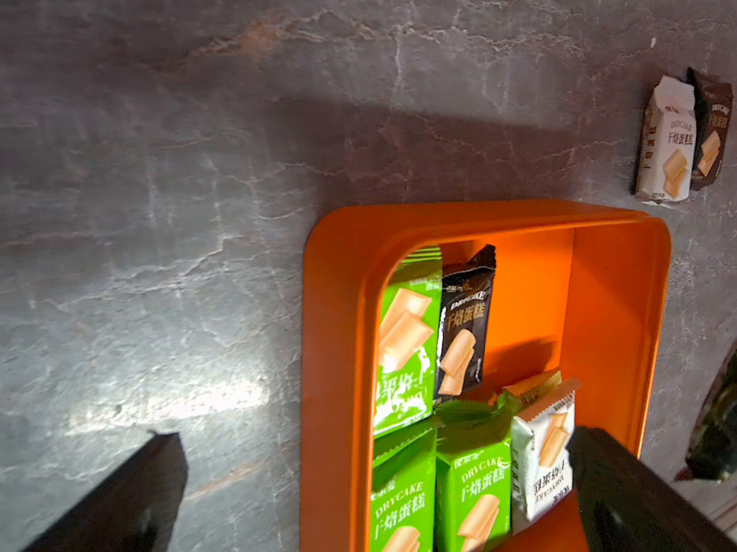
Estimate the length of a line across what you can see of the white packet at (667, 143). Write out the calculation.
Real span ≈ 8.3 cm
Opposite edges: (660, 201), (676, 79)
Span in the image = √((676 − 660)² + (201 − 79)²) = 123 px
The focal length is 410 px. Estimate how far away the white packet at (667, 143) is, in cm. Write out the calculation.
Distance = focal length × real span / span in the image = 410 × 8.3 / 123 = 27.7 cm
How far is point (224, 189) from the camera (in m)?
0.156
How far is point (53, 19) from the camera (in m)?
0.123
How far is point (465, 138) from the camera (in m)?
0.212
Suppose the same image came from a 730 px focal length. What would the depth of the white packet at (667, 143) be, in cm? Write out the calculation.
Distance = focal length × real span / span in the image = 730 × 8.3 / 123 = 49.3 cm
